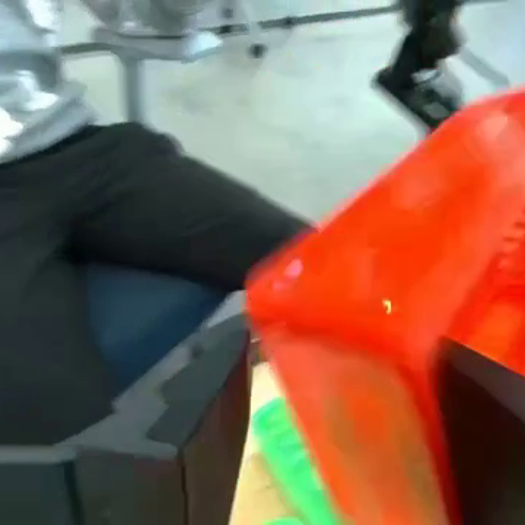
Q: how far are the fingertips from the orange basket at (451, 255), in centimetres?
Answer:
3.2
